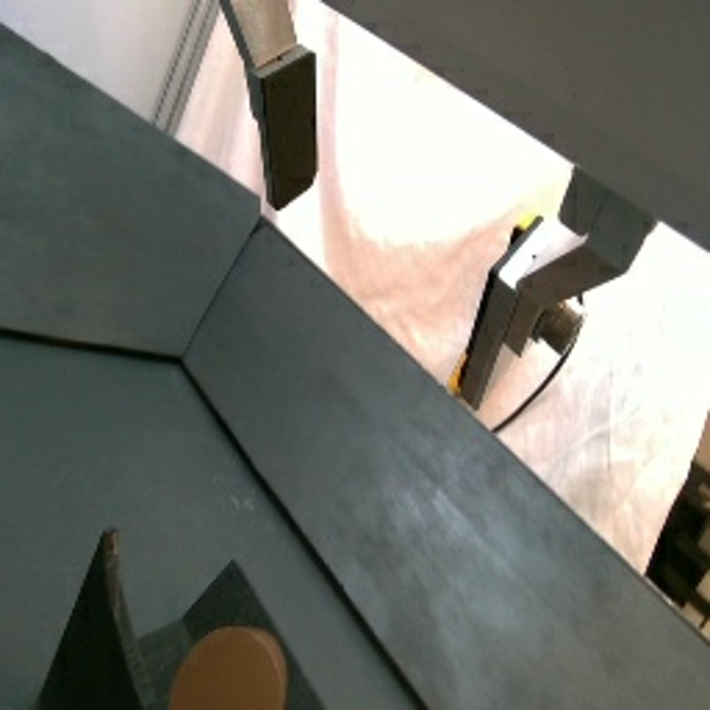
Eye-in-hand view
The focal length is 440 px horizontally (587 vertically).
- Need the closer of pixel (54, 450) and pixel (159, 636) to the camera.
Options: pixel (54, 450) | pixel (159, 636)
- pixel (159, 636)
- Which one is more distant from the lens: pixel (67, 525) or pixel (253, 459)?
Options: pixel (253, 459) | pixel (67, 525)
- pixel (253, 459)
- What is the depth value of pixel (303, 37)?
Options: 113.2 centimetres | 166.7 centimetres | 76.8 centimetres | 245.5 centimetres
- 76.8 centimetres
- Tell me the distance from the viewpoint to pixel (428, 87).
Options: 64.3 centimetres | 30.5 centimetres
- 64.3 centimetres
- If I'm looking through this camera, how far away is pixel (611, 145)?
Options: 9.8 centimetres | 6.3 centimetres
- 6.3 centimetres
